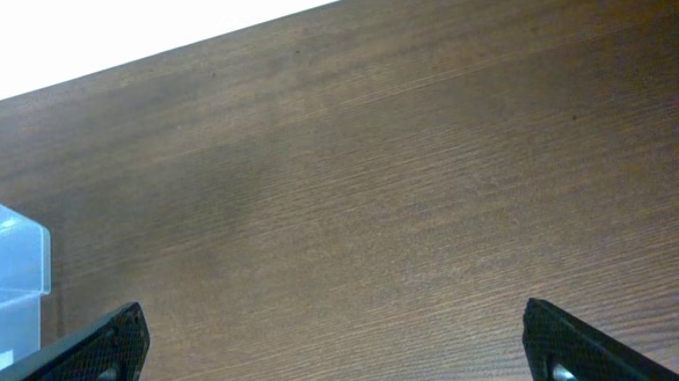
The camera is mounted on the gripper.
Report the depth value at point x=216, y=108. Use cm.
~39.4 cm
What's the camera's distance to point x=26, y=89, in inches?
~16.8 in
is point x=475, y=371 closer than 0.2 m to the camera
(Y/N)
N
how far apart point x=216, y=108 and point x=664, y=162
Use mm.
~420 mm
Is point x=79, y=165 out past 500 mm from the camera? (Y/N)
N
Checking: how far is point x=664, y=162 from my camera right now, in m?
~0.330 m
